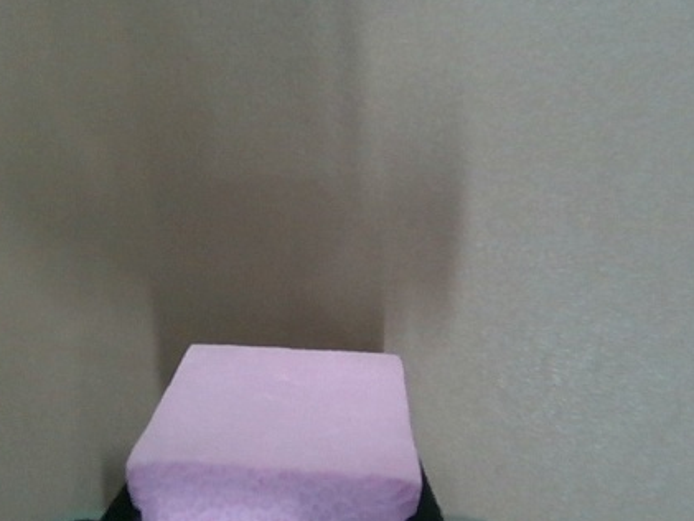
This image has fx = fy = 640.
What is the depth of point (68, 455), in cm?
22.1
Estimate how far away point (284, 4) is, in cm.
18.0
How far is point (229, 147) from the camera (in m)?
0.190
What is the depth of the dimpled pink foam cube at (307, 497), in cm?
13.2
